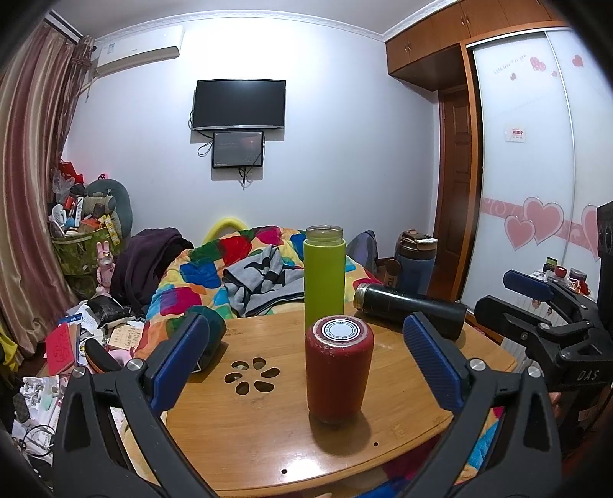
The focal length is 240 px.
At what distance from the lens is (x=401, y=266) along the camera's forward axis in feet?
1.360

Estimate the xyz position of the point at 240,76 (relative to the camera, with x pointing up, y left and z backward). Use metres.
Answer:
(1.445, 0.551, -1.532)

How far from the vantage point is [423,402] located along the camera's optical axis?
224 mm

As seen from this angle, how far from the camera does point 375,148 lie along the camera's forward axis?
2.084 meters

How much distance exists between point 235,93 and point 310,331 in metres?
1.954

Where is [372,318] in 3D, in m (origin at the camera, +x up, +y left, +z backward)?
(-0.135, -0.128, -0.425)

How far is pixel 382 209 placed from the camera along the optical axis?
2.300 metres

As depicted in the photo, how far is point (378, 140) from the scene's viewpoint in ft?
6.777

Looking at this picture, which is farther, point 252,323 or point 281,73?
point 281,73

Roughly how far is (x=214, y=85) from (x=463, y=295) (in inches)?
99.82

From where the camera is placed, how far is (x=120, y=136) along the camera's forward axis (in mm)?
1356

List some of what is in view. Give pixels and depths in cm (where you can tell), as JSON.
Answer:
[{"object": "round wooden table", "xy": [267, 441], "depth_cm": 18.7}, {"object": "lime-green open-mouthed bottle", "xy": [323, 282], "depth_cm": 33.9}, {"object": "white round label", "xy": [340, 327], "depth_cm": 19.6}, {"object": "black flask", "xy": [406, 308]}, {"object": "red cylindrical cup", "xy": [340, 370], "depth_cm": 17.3}]

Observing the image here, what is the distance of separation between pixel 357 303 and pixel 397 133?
228.1 cm

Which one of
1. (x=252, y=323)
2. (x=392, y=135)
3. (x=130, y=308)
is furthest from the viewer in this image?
(x=392, y=135)

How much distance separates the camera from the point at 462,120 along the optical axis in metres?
1.817

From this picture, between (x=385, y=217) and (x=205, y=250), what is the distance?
75.88 inches

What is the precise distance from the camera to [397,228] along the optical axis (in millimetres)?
2424

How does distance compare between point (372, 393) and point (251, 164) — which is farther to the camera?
point (251, 164)
